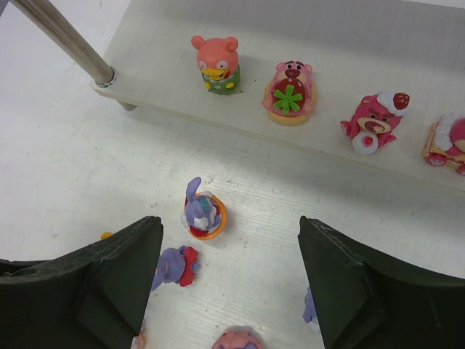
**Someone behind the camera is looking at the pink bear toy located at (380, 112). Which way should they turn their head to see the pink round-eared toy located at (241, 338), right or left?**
left

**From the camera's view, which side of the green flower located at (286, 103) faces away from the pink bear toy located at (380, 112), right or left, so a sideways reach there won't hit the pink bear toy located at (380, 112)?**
left

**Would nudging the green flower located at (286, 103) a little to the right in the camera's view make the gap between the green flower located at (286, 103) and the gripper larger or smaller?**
larger

